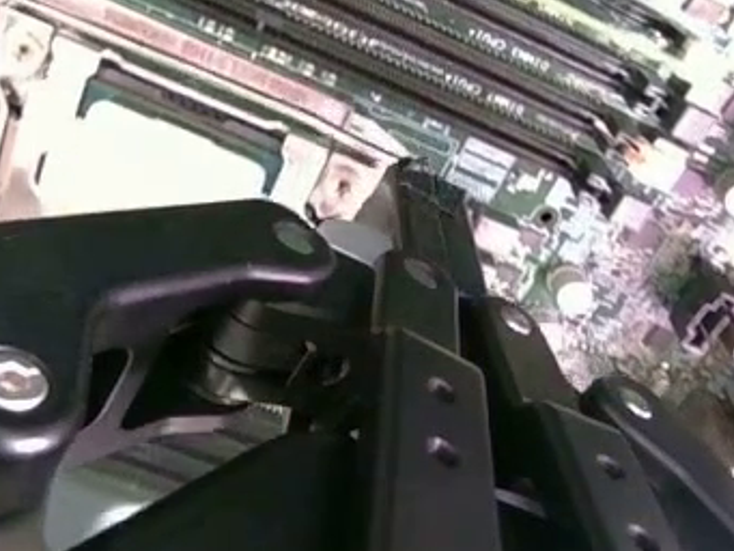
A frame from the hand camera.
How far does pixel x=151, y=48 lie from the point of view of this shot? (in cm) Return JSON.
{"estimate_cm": 16.9}
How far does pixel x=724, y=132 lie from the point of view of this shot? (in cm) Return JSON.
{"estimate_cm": 17.9}
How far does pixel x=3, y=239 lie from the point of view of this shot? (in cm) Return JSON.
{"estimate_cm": 8.8}
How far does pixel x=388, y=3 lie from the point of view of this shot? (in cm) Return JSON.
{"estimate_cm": 16.4}
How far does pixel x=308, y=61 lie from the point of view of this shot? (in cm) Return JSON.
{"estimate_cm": 16.9}
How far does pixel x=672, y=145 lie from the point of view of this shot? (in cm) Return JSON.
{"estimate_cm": 16.6}
